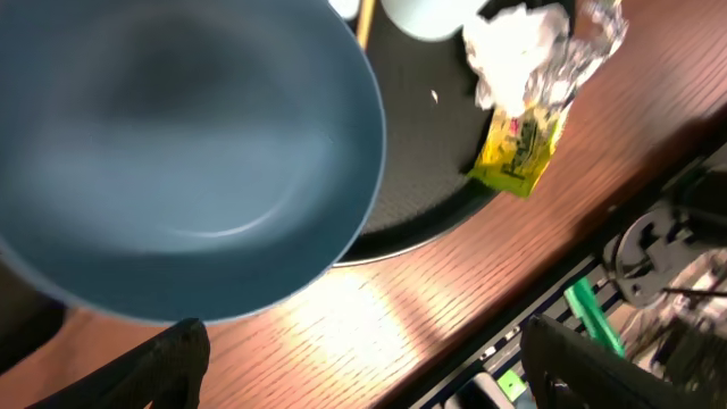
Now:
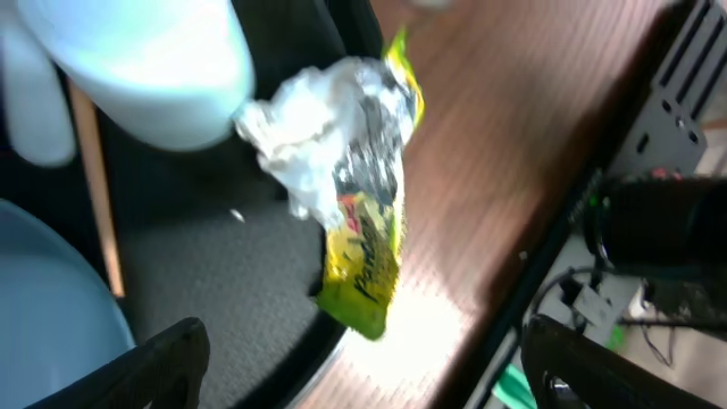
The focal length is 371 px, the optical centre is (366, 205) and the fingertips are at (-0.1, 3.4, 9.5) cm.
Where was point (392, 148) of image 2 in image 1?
[576, 73]
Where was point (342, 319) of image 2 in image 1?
[491, 185]
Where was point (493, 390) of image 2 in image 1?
[565, 291]
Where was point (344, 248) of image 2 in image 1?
[501, 142]
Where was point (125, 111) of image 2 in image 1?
out of view
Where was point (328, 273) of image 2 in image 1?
[482, 158]
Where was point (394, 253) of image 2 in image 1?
[550, 146]
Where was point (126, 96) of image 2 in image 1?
out of view
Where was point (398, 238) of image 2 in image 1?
[556, 136]
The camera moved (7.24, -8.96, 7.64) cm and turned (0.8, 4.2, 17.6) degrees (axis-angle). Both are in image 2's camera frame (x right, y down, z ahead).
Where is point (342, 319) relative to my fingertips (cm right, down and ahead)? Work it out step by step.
In image 1: (491, 185)
Lens distortion: small
With the camera's turn undone = (491, 185) rotated by (-0.8, -4.2, -17.6) degrees = (451, 159)
Parallax in y = 159 - 319 = -160 px
Pixels from centre = 159 - 205 = -46 px
Depth = (focal length × move down - pixels from centre × move ahead) / parallax = (371 × (-8.96) - (-46) × 7.64) / (-160) = (-3324.16 - (-351.44)) / (-160) = -2972.72 / (-160) = 18.6 cm
Right of the camera = (x - centre x) × depth / focal length = (342 - 366) × 18.6 / 371 = -1.2 cm
Down from the camera = (y - centre y) × depth / focal length = (319 - 205) × 18.6 / 371 = 5.7 cm
Offset = (right, down, depth) - fingertips = (-1.2, 5.7, 18.6) - (-0.1, 3.4, 9.5) = (-1.1, 2.3, 9.1) cm
Is that point where the fingertips would close? no
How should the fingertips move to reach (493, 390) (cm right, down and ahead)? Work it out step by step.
In image 1: (565, 291)
Lens distortion: small
With the camera's turn undone = (565, 291) rotated by (-0.8, -4.2, -17.6) degrees = (549, 235)
Parallax in y = 235 - 390 = -155 px
Pixels from centre = 235 - 205 = 30 px
Depth = (focal length × move down - pixels from centre × move ahead) / parallax = (371 × (-8.96) - 30 × 7.64) / (-155) = (-3324.16 - 229.2) / (-155) = -3553.36 / (-155) = 22.9 cm
Right of the camera ≈ 7.9 cm
Down from the camera ≈ 11.6 cm
Offset = (right, down, depth) - fingertips = (7.9, 11.6, 22.9) - (-0.1, 3.4, 9.5) = (8.0, 8.2, 13.4) cm
Is that point where the fingertips would close? no
